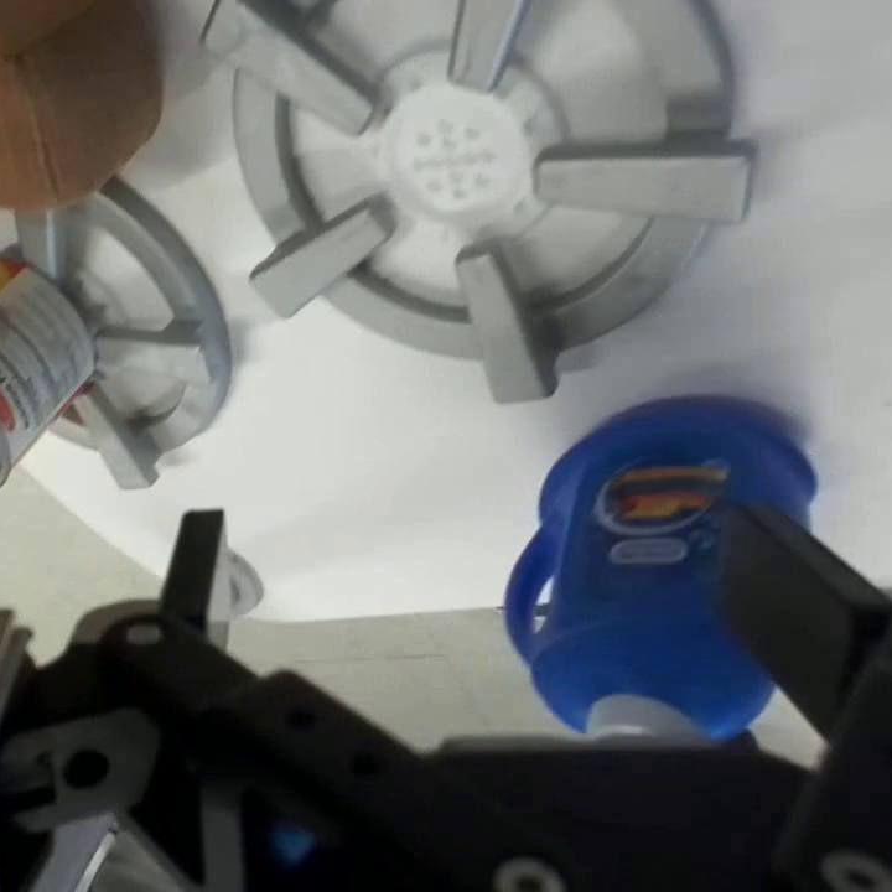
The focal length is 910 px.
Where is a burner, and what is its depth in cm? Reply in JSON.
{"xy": [457, 150], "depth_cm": 24.2}
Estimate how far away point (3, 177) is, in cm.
23.3
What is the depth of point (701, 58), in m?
0.208
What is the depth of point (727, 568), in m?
0.160
